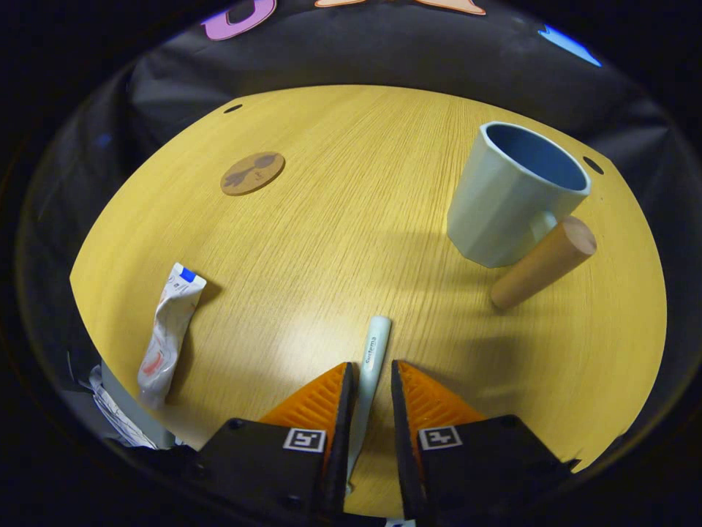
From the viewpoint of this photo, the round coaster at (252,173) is 250 mm away.
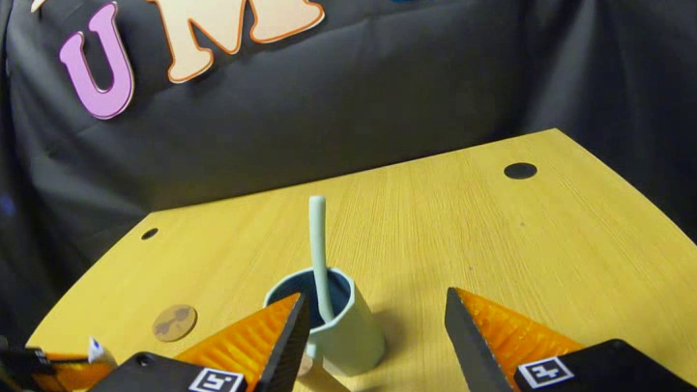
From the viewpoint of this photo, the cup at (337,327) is 203 mm away.
